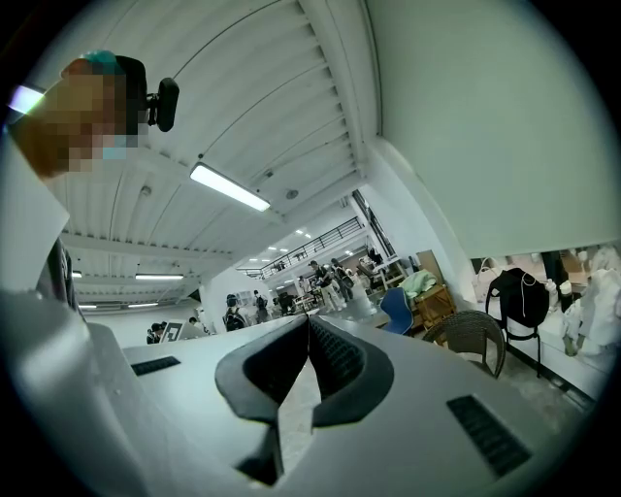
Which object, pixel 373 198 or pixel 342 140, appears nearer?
pixel 342 140

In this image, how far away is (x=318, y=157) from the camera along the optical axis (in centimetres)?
202.7

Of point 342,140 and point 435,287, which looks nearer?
point 435,287

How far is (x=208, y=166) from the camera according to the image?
1138 mm

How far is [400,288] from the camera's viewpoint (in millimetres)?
1436

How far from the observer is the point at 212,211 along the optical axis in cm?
211.1

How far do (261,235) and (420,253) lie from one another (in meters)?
3.236

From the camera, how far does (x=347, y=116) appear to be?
1413 millimetres

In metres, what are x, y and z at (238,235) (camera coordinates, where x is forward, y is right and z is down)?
(3.145, -1.652, -0.239)

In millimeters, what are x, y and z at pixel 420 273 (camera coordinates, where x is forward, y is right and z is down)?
(1488, 1297, 323)

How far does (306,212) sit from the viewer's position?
9.989ft

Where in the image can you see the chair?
[472,335]

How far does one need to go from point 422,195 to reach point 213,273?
5.076 meters

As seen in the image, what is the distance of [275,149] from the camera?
1.624 meters

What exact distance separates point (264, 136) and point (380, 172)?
5.233 ft

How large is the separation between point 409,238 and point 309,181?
6.358 ft

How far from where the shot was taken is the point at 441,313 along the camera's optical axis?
105.4 cm

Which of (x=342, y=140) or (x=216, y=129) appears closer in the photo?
(x=216, y=129)
